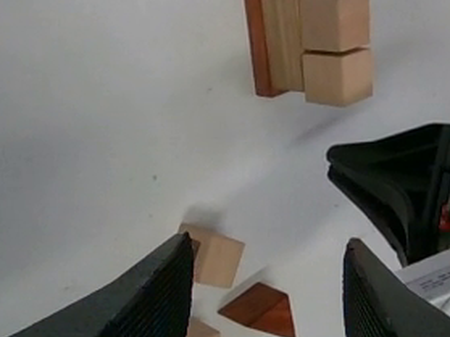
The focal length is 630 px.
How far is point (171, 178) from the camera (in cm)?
37.8
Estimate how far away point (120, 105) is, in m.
0.342
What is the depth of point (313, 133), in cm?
47.1
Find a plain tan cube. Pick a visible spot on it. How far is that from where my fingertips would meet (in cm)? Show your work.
Where the fingertips would meet: at (262, 246), depth ≈ 14.9 cm
Plain tan cube: at (334, 18), depth ≈ 35.3 cm
Ahead = object depth - fingertip depth = 35.3 - 14.9 = 20.4 cm
Right of the fingertips ≈ 3.2 cm
Down from the fingertips ≈ -10.3 cm
Total distance = √(ahead² + right² + down²) = √(20.4² + 3.2² + (-10.3)²) = 23.1 cm
